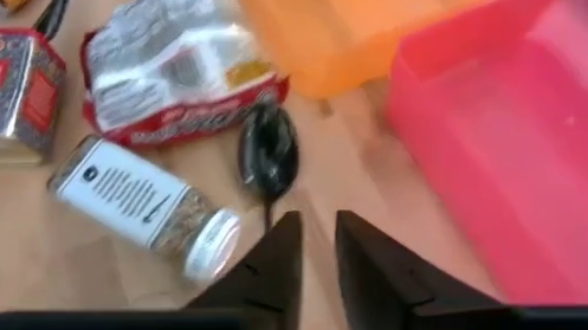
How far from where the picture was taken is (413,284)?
0.07 m

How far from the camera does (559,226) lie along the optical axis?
0.871ft

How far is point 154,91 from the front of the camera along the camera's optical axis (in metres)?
0.25

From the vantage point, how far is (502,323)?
3.7 cm

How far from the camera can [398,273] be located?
0.07 m

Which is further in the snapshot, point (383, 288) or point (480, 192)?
point (480, 192)

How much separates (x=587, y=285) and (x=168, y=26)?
32.4 cm

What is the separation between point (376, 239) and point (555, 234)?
0.24 meters

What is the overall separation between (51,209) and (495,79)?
0.34 metres

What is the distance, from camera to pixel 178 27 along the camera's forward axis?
0.826 ft

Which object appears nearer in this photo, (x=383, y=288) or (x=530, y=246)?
(x=383, y=288)

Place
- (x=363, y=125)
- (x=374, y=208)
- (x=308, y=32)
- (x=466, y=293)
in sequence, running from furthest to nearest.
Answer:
(x=308, y=32) → (x=363, y=125) → (x=374, y=208) → (x=466, y=293)

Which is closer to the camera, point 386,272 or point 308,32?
point 386,272

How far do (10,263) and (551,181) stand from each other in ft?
1.22

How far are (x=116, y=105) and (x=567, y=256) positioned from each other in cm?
31.6

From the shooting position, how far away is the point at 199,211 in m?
0.22

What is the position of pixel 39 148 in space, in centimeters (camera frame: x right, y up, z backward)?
(-16.6, 1.1, -24.9)

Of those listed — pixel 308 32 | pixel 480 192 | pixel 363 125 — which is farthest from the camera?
pixel 308 32

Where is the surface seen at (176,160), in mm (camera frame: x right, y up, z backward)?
(-82, 3, -270)

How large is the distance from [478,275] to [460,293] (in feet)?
0.71

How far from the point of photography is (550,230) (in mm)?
264

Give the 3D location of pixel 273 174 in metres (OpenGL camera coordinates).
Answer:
(-0.013, -0.006, -0.256)

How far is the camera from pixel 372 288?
0.244 ft
